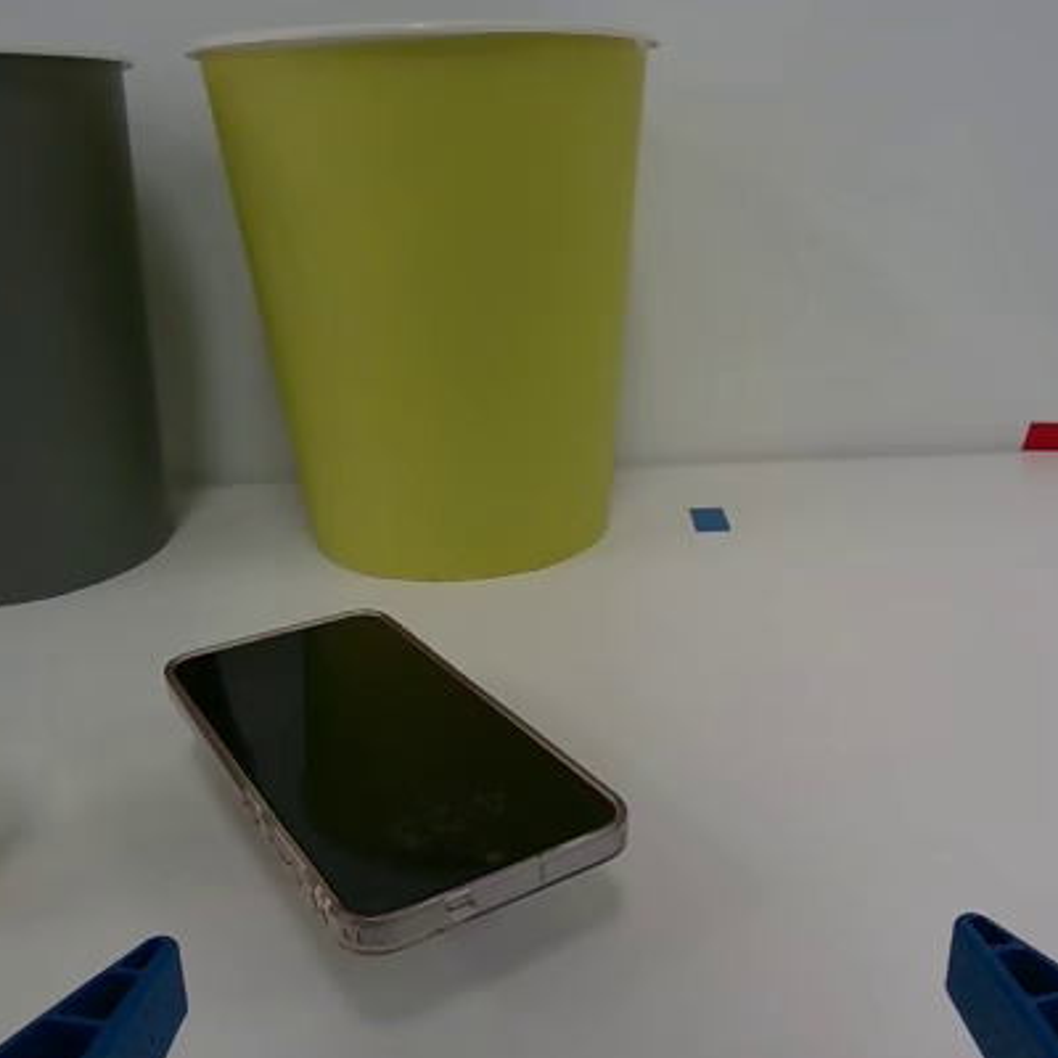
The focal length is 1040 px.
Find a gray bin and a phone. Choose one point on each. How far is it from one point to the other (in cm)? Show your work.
Gray bin: at (48, 445), depth ≈ 46.8 cm
Phone: at (392, 792), depth ≈ 27.3 cm
Offset in the image plane ≈ 23.1 cm
Depth offset = 46.8 - 27.3 = 19.5 cm
Straight-line distance = sqrt(offset in the image plane^2 + depth offset^2) = sqrt(23.1^2 + 19.5^2) = 30.2 cm
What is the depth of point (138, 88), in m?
0.539
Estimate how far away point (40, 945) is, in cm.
28.1
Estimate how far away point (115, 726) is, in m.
0.385
